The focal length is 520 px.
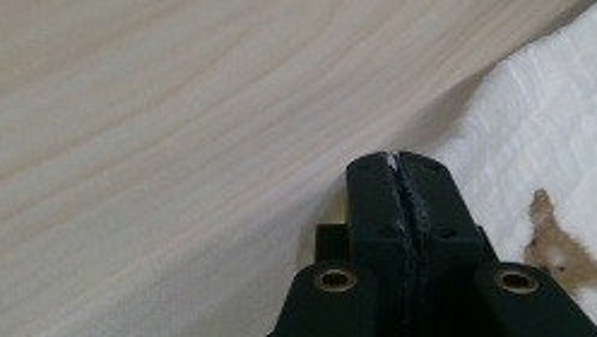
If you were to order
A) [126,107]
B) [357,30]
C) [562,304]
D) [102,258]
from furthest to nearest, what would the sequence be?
1. [357,30]
2. [126,107]
3. [102,258]
4. [562,304]

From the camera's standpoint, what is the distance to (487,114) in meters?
0.182

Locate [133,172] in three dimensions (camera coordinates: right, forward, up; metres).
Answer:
(-0.056, 0.185, -0.001)

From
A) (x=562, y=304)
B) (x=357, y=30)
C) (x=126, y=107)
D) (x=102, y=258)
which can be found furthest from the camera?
(x=357, y=30)

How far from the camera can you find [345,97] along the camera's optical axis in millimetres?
206

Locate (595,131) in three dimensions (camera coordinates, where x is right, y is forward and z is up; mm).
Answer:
(117, 195, 15)

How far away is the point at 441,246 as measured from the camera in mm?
81

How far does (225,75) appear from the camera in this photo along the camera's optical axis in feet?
0.682

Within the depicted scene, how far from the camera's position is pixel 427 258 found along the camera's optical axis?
81mm

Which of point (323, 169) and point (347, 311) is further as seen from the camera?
point (323, 169)

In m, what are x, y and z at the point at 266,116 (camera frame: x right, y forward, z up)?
(-0.012, 0.199, 0.020)

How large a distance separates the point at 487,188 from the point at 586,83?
69mm

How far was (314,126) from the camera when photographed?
198mm

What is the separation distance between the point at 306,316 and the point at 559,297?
3.4 centimetres

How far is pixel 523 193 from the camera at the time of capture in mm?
179

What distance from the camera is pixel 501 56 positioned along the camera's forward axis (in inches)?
8.70

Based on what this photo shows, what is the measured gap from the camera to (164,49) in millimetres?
212

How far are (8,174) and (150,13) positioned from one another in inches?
3.32

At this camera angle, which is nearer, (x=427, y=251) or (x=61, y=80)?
(x=427, y=251)

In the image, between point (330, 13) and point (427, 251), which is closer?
point (427, 251)

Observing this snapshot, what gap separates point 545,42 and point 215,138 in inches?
5.29

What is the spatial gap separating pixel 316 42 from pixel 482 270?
16.0 centimetres

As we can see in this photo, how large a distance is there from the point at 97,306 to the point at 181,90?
0.083 metres
